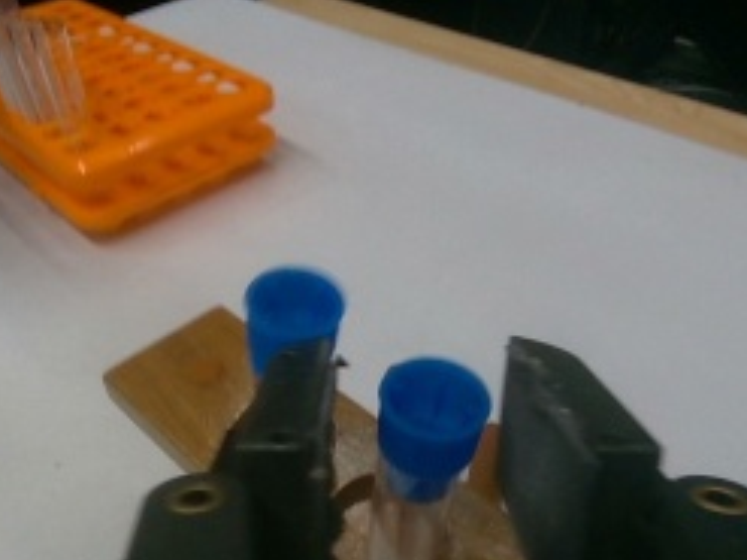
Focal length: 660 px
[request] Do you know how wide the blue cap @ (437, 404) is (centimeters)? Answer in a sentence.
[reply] The blue cap @ (437, 404) is approximately 1.2 centimeters in width.
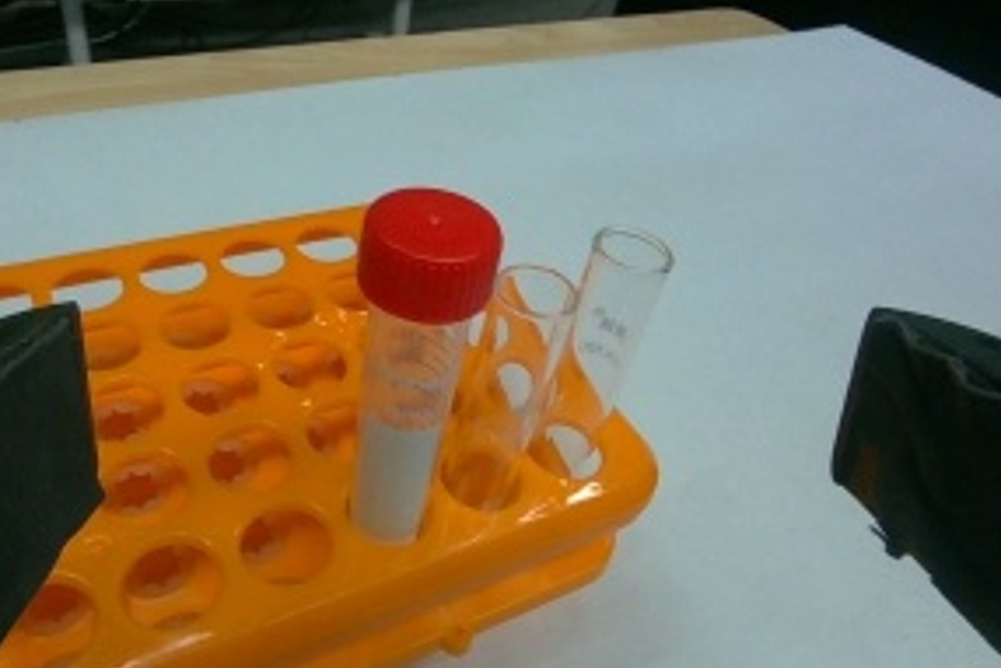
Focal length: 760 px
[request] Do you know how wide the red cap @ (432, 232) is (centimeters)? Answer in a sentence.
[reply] The red cap @ (432, 232) is approximately 1.9 centimeters in width.
